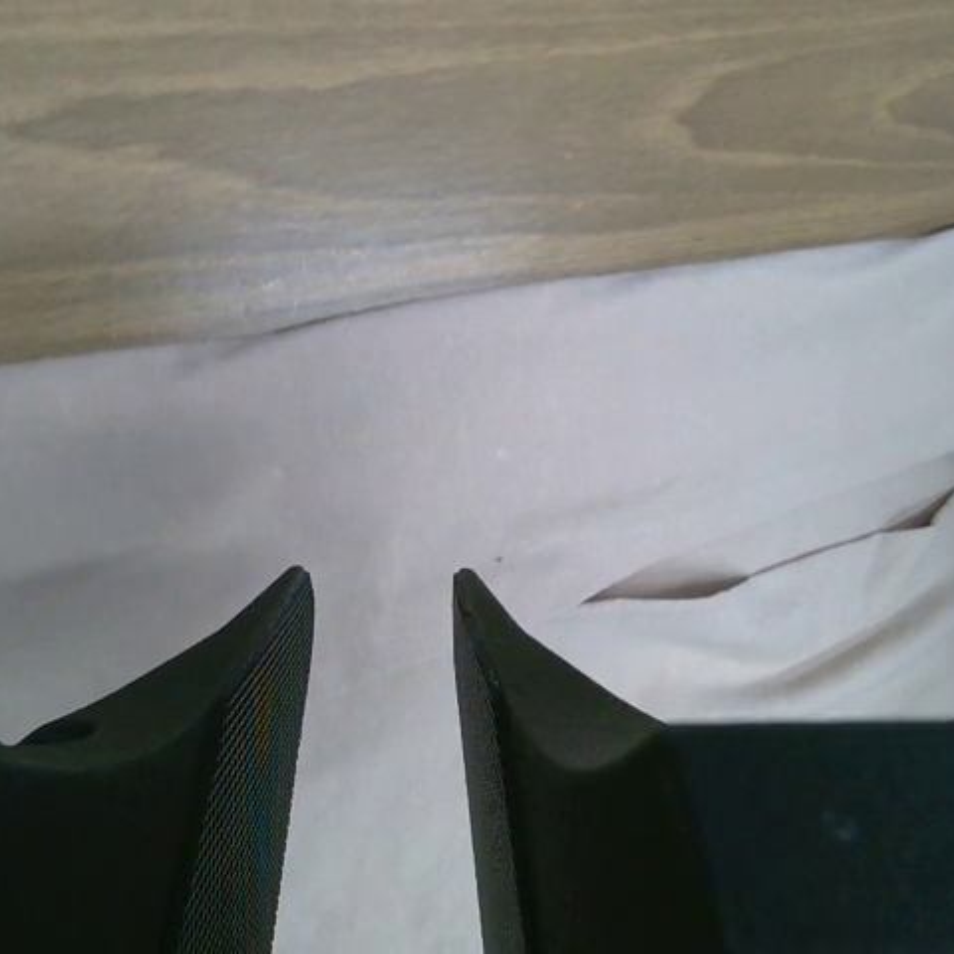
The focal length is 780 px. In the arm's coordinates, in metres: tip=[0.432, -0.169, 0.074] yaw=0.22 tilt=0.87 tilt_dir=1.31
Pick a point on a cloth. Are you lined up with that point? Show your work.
Cloth: pixel (28, 531)
Where the gripper would land if lowered vertically: (279, 535)
Offset right in the picture ≈ -0.057 m
Offset up in the picture ≈ 0.007 m
Picture right, in the arm's axes = (cos(yaw), sin(yaw)) = (cos(0.22), sin(0.22)) = (0.976, 0.218)
Picture up, in the arm's axes = (-sin(yaw), cos(yaw)) = (-0.218, 0.976)
Move = offset right × picture right + offset up × picture up = -0.057 × (0.976, 0.218) + 0.007 × (-0.218, 0.976) = (-0.057, -0.006) m
New position = tip + move = (0.432, -0.169) + (-0.057, -0.006) = (0.375, -0.175) m
Length of the move = √((-0.057)² + (-0.006)²) = 0.057 m
Lined up (within 0.02 m)? 0.057 ≥ 0.02, so no
